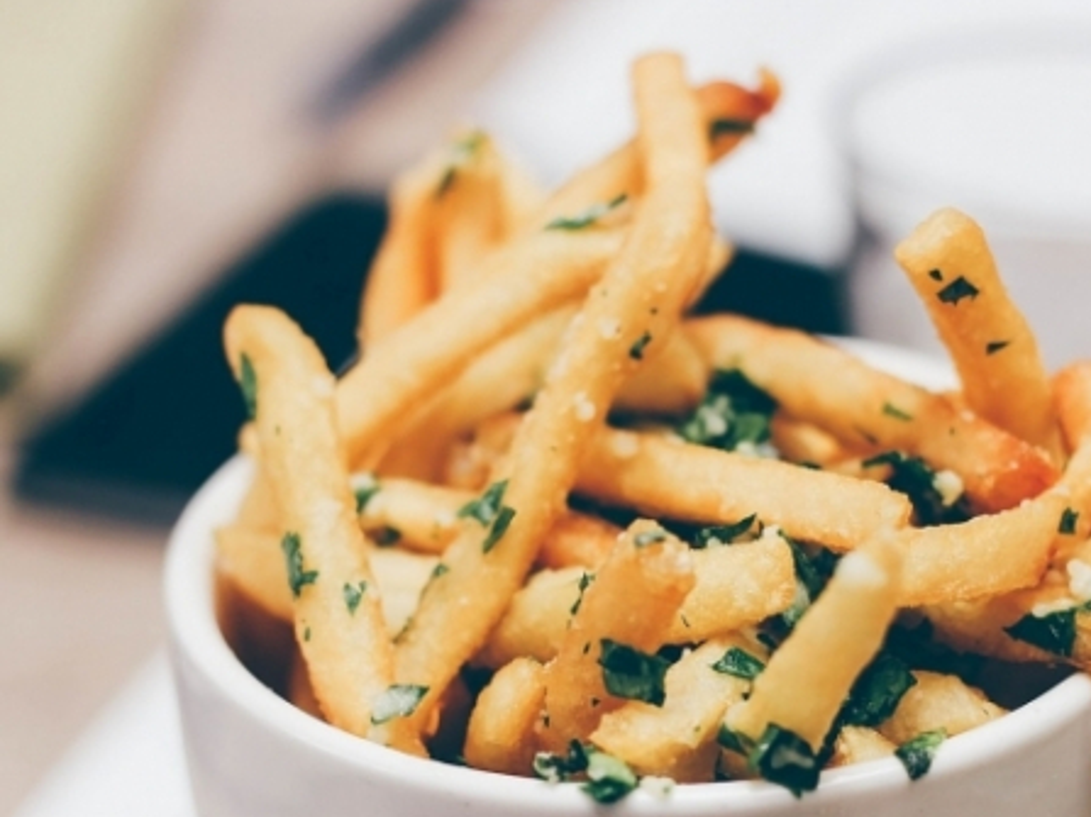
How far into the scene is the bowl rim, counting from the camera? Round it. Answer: 9 in
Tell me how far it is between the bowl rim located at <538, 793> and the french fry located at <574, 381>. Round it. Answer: 2 in
